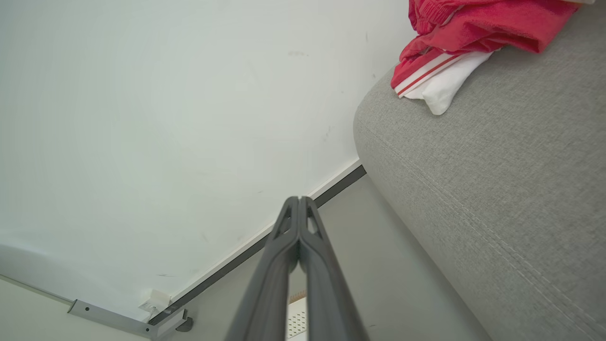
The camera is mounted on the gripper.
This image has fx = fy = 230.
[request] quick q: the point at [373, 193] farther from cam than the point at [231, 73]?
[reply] Yes
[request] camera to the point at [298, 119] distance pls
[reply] 0.658 m
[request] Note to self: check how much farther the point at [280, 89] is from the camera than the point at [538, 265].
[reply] 0.465 m
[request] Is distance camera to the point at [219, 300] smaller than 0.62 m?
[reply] No
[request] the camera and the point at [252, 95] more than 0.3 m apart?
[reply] Yes
